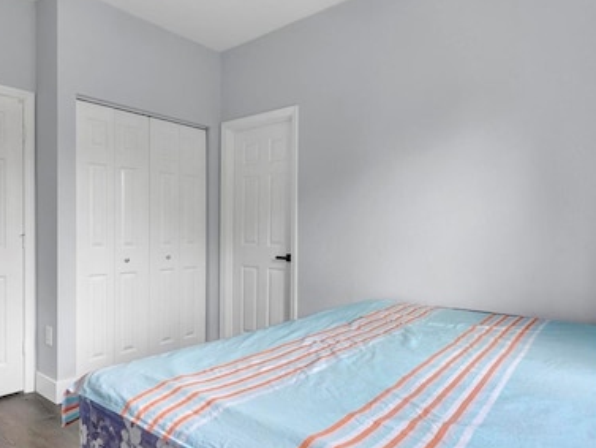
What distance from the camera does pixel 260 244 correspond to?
3.47 metres

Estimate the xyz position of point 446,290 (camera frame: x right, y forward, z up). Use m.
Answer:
(0.83, 2.54, -0.38)

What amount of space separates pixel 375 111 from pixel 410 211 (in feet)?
2.23

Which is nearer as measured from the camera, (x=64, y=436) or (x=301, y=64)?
(x=64, y=436)

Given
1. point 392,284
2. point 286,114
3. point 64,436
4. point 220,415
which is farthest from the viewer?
point 286,114

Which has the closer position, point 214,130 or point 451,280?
point 451,280

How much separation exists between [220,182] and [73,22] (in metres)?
1.55

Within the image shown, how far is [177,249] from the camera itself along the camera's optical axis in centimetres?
340

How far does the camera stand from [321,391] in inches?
45.0

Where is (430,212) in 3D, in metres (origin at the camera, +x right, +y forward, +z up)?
(0.75, 2.59, 0.06)

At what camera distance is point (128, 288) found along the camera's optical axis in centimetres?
305

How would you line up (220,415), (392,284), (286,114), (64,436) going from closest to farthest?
(220,415), (64,436), (392,284), (286,114)

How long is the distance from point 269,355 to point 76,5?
2600mm

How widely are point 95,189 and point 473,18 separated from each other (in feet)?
8.20

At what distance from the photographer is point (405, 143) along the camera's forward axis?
8.86 ft

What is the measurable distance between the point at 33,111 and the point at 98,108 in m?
0.42

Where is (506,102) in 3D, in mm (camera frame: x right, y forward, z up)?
(1062, 2395, 623)

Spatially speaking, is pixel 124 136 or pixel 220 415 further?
pixel 124 136

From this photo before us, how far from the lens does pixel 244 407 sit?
38.9 inches

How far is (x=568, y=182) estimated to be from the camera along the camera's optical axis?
7.29 feet

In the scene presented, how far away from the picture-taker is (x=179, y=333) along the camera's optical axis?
341 centimetres

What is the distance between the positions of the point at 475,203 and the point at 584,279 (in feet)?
2.00

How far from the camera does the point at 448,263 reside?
253 cm
